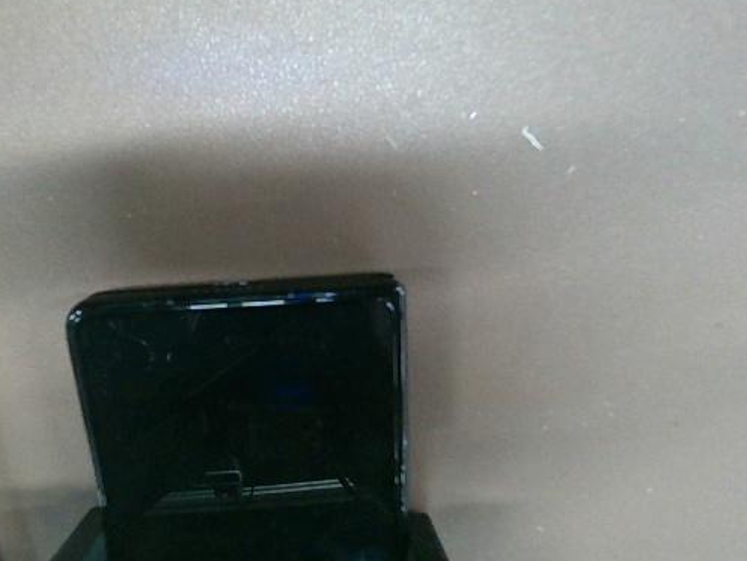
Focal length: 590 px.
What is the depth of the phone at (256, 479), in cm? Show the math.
Actual size ~ 7.0 cm
Edges: (100, 484), (404, 476)
Size in the image = sqrt((404 - 100)**2 + (484 - 476)**2) = 304 px
Depth = focal length * actual size / size in the image = 590 * 7.0 / 304 = 13.6 cm
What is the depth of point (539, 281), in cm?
13.0
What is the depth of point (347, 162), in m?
0.123
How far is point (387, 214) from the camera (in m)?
0.127
